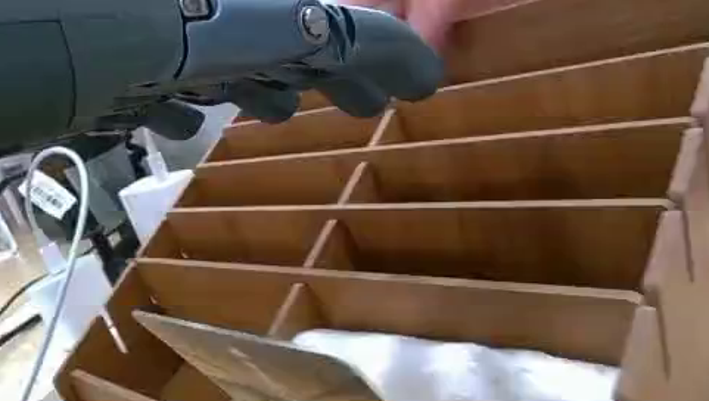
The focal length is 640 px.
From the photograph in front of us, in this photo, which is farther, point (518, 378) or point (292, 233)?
point (292, 233)

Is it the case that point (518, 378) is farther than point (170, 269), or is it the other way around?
point (170, 269)

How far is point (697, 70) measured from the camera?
0.619 feet

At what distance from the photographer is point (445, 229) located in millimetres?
196

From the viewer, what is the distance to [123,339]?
10.32 inches

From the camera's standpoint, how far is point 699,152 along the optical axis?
16.5 cm

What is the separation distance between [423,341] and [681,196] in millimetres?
72

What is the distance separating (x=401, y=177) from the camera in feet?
0.745

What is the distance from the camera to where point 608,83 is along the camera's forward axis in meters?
0.202

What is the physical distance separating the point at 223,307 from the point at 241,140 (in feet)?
0.284

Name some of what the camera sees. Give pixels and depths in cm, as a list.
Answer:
- box [528, 183]: 20.3 cm

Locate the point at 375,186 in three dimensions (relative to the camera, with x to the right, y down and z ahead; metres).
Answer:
(0.006, -0.005, 0.233)

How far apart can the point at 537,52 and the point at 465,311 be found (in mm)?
104

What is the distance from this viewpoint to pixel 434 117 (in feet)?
0.777

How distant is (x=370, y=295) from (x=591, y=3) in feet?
0.381

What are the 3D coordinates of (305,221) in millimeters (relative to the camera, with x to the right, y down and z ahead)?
(-18, 8, 230)

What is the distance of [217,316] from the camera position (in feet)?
0.817
